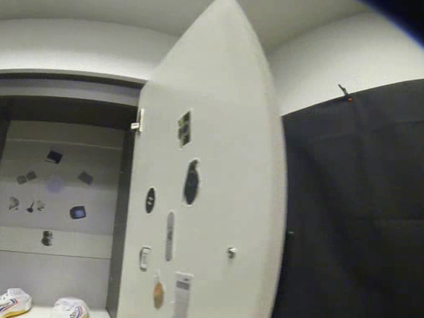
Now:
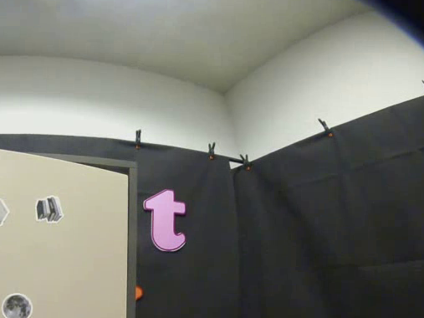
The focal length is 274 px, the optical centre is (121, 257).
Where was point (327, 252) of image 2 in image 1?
[345, 203]
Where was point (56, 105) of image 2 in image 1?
[88, 58]
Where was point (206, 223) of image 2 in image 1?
hidden
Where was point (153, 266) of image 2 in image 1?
hidden
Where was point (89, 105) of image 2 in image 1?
[121, 59]
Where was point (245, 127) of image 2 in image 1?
[273, 92]
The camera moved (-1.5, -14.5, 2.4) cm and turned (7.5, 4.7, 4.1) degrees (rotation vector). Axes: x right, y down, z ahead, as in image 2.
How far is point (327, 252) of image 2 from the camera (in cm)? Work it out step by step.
Match in image 1: (345, 203)
Lens distortion: too large to triangulate
Depth ~ 74.2 cm
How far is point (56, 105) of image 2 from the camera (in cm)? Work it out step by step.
Match in image 1: (88, 58)
Lens distortion: too large to triangulate
Depth ~ 118.2 cm
